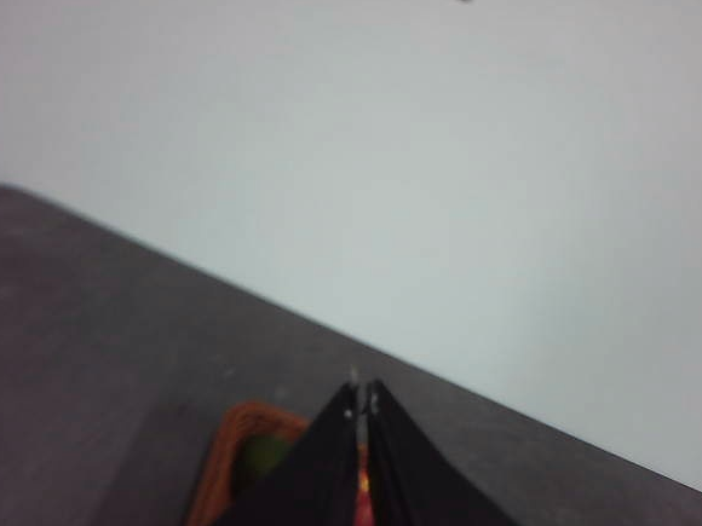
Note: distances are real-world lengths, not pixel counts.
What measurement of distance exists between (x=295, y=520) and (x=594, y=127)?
77.0cm

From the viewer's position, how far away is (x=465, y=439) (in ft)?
2.443

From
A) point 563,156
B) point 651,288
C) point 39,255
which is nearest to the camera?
point 39,255

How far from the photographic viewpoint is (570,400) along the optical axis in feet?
2.927

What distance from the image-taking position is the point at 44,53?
0.702 m

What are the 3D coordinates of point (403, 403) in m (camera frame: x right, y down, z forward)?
(0.072, 0.192, 0.750)

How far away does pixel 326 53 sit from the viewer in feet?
2.298

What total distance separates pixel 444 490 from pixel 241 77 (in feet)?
2.304

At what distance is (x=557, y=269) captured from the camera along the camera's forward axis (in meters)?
0.806

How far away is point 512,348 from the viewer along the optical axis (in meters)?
0.856

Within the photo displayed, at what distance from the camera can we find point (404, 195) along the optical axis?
2.514ft

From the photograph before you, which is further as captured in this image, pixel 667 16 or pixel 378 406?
pixel 667 16

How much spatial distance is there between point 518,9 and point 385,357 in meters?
0.512

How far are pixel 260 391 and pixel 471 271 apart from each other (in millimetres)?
360

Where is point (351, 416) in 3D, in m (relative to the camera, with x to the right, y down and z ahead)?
(0.000, 0.030, 0.107)

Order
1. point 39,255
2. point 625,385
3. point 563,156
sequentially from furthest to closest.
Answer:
point 625,385 > point 563,156 > point 39,255

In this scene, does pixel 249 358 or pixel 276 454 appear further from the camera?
pixel 249 358

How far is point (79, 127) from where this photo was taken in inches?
28.85

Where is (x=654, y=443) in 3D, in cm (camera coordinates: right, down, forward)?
(51.7, 30.8, 92.5)

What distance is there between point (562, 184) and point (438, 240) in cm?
18.6

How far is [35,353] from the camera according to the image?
518 millimetres

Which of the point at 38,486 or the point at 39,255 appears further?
the point at 39,255

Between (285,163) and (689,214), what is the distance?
0.577m
